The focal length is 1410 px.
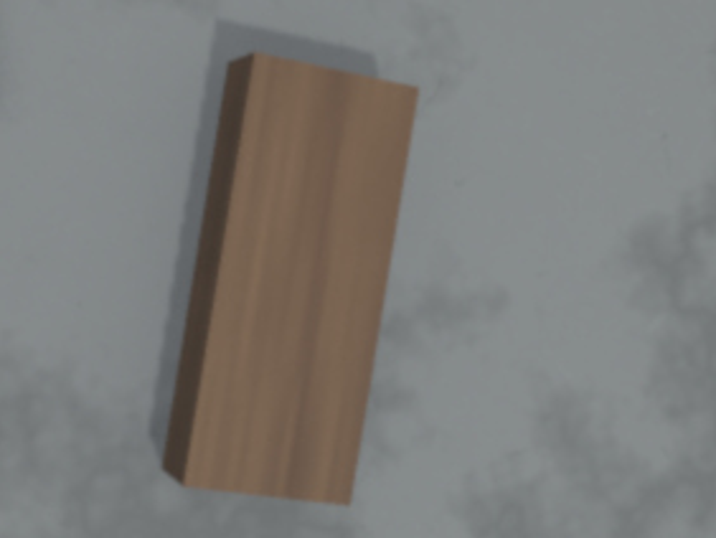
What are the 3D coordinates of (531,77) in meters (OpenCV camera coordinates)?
(0.032, -0.035, 0.262)

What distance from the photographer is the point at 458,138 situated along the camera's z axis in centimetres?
25.7

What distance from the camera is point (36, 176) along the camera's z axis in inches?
9.09

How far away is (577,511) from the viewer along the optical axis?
269 mm

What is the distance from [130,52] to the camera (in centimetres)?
23.6

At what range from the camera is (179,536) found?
24.2 centimetres

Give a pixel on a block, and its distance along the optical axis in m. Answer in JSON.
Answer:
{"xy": [290, 280], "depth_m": 0.230}

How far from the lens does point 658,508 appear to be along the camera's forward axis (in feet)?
0.90

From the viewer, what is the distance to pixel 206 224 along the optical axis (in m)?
0.24

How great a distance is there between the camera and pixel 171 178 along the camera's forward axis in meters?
0.24

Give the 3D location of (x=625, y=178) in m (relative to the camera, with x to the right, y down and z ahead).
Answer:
(0.050, -0.017, 0.270)
